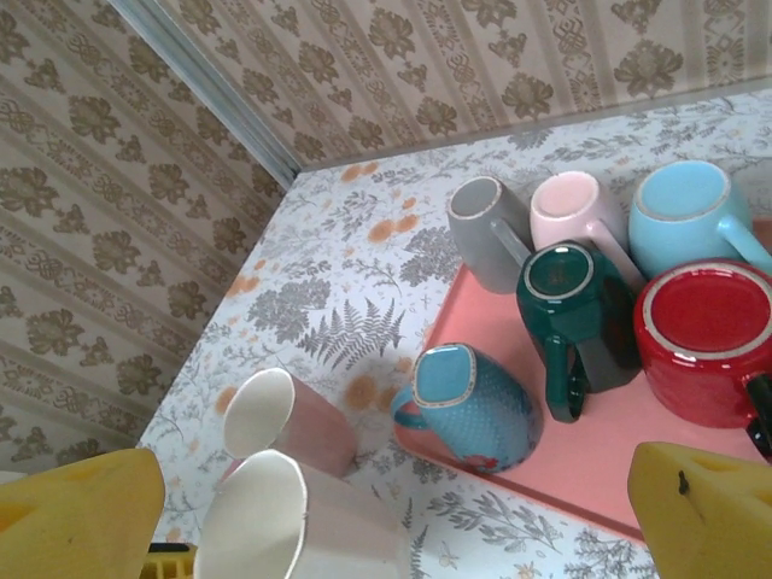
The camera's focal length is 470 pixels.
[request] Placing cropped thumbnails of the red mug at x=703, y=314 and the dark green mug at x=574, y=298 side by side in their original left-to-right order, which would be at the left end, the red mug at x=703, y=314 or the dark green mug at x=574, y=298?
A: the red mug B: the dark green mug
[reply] B
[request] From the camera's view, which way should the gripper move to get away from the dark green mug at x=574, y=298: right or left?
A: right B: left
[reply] B
